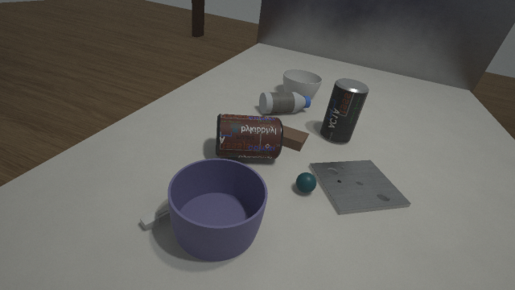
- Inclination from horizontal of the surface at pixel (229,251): 83°
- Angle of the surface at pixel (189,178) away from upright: 2°
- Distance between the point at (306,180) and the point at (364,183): 11.5 cm
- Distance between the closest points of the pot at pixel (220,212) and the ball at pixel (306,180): 8.1 cm
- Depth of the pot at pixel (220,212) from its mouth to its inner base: 5.8 cm
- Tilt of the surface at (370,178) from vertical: 90°
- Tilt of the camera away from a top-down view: 56°
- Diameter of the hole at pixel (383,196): 2.1 cm
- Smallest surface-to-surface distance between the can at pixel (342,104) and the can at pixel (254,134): 12.1 cm
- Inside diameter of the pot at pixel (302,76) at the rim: 10.3 cm
